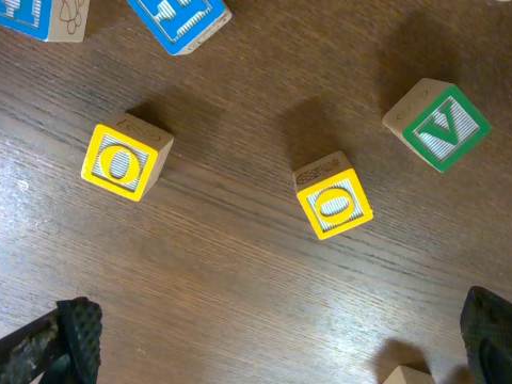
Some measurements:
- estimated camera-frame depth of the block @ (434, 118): 154 millimeters
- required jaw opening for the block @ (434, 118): 40 millimeters
